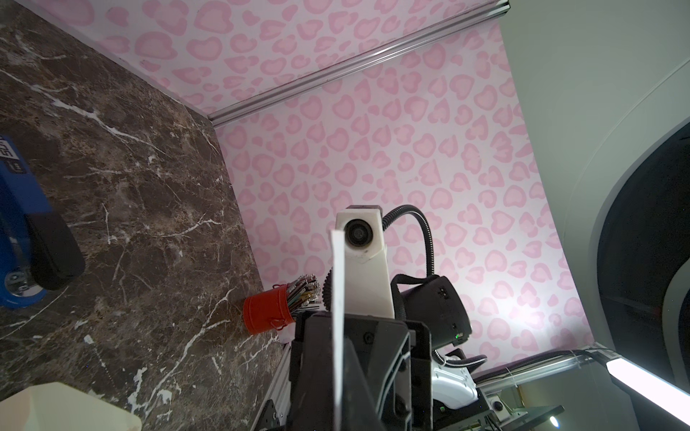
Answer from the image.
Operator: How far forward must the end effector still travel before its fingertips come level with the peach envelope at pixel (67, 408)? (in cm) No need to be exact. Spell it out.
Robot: Seven centimetres.
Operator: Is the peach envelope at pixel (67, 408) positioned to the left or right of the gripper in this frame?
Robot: Left.
